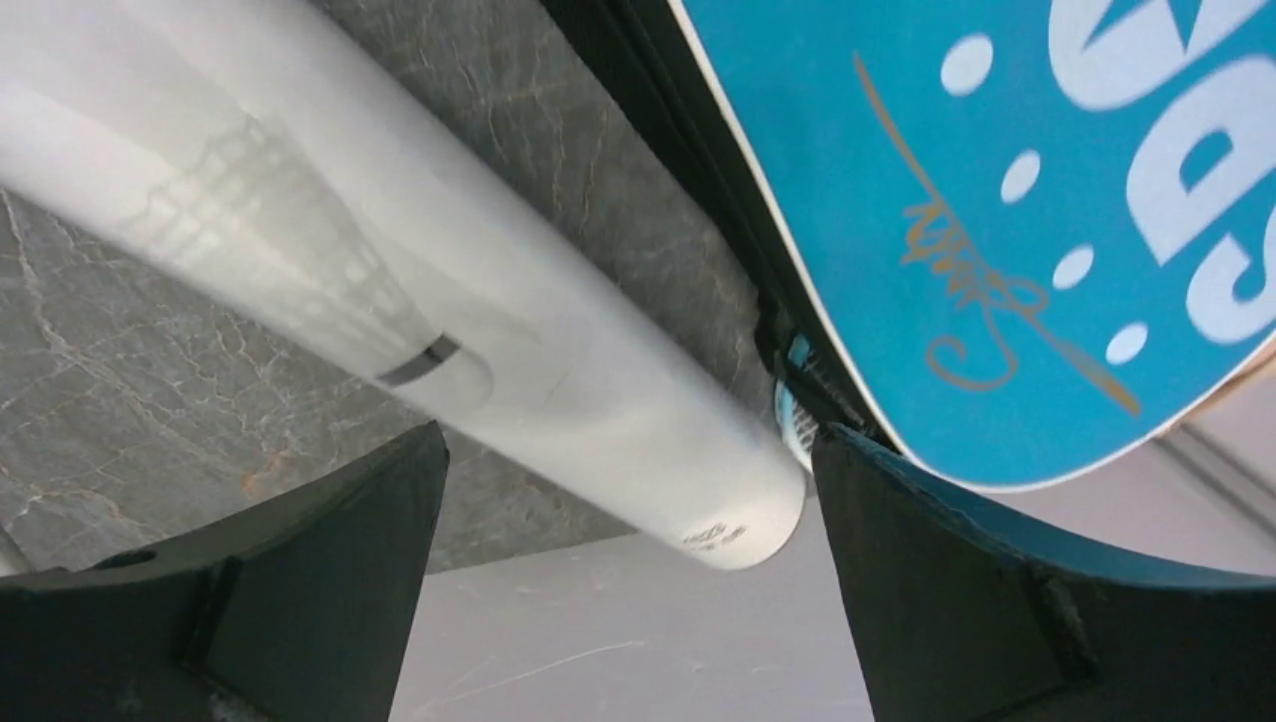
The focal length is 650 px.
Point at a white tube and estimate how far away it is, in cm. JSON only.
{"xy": [209, 131], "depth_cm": 11.8}
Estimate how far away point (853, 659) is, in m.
0.354
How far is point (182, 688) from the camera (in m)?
0.064
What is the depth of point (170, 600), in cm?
6.2
